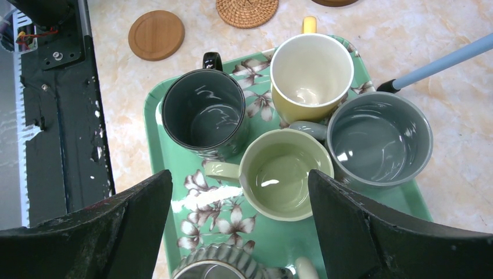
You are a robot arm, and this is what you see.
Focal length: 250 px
Q: The grey mug at 377,136 stays where it is. Does the dark cup at 202,114 need to be moved left or right to reach it?
A) right B) left
A: A)
Q: Looking at this image, is the brown coaster at 156,34 narrow enough for a gripper whose fingers open to 50 millimeters?
A) Yes B) No
A: B)
Q: Hey, in this wrist-cam shot, is the grey mug at 377,136 down or up from the brown coaster at 156,34?
A) up B) down
A: B)
Q: Which way across the photo must the brown coaster at 156,34 be dragged so that it reaches the grey mug at 377,136? Choose right or left.
A) right B) left
A: A)
Q: To drag the dark cup at 202,114 across to the brown coaster at 156,34, does it go up or down in the image?
A) down B) up
A: B)
